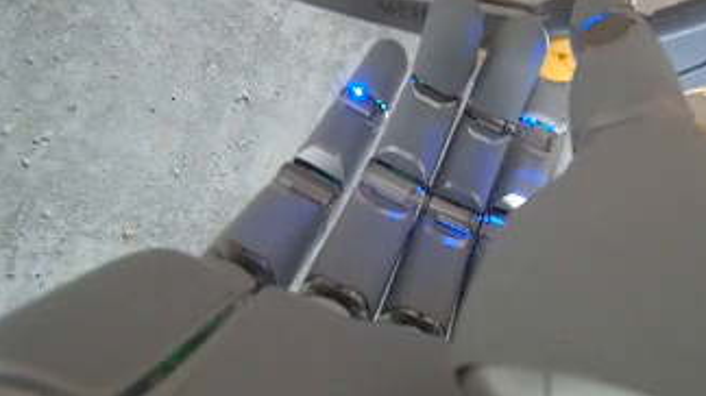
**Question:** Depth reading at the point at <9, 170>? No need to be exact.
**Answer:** roughly 406 mm

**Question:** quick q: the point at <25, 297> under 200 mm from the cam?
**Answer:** no

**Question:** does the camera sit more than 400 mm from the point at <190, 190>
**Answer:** yes

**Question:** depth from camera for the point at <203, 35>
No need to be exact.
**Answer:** roughly 442 mm

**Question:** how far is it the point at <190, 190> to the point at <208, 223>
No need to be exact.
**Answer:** roughly 34 mm

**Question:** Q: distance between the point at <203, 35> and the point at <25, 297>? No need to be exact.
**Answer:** roughly 228 mm

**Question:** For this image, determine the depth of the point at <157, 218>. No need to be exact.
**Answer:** roughly 469 mm

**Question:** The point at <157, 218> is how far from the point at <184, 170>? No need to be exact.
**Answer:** roughly 43 mm

